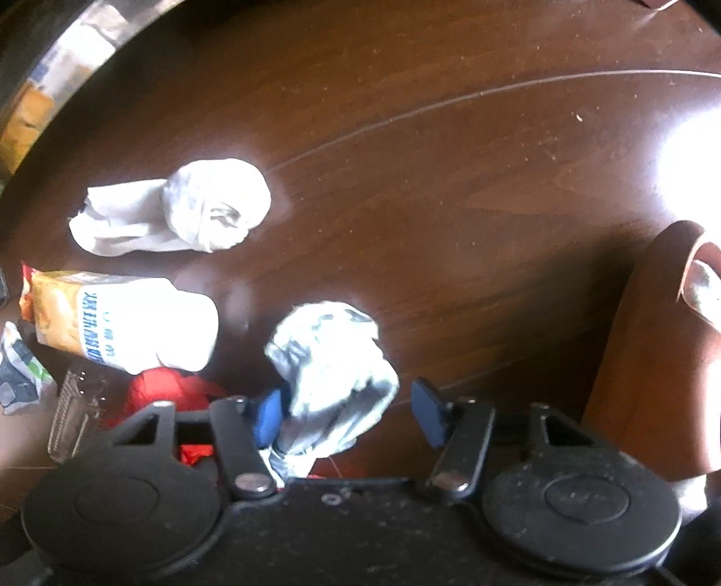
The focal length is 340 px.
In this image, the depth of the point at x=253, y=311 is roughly 7.0 inches.
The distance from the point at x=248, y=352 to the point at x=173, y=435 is 4.5 inches.
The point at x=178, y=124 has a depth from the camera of 6.1 inches.
